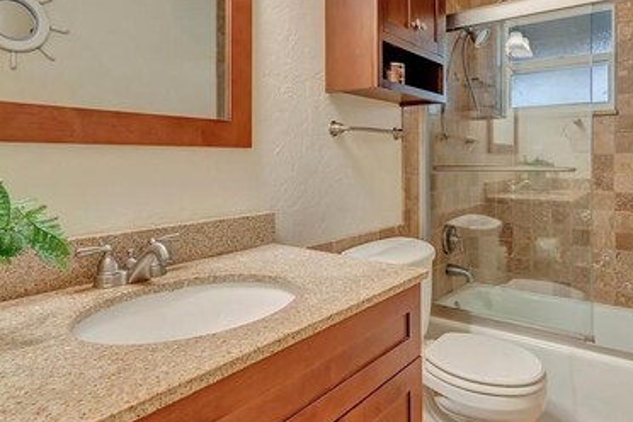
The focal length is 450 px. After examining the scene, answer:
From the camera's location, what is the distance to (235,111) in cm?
133

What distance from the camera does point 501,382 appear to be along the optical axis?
4.77 feet

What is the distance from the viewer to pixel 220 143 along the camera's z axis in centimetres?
131

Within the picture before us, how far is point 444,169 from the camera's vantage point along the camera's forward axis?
232cm

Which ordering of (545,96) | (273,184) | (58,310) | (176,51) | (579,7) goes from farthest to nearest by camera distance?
(545,96) → (579,7) → (273,184) → (176,51) → (58,310)

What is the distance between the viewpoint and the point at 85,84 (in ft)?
3.47

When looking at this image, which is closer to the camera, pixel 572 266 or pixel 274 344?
pixel 274 344

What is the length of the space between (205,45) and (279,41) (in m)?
0.29

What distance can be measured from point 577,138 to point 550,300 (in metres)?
0.80

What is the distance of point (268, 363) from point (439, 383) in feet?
3.40

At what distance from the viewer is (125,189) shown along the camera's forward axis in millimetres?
1142

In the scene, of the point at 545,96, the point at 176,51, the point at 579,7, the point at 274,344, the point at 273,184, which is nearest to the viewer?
the point at 274,344

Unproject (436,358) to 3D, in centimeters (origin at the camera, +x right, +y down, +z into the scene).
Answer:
(44, 52, 164)

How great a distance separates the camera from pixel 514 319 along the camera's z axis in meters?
2.13

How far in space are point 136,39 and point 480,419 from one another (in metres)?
1.52

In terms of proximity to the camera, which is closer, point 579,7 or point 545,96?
point 579,7

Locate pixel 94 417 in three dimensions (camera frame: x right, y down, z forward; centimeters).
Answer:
(-24, 22, 55)

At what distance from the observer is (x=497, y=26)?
6.72 feet

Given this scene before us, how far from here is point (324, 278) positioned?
1.05 metres

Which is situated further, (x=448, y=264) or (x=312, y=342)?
(x=448, y=264)

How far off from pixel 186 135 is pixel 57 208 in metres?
0.35

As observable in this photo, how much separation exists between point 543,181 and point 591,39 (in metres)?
0.71

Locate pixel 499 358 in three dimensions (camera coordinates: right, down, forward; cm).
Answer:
(66, 52, 162)
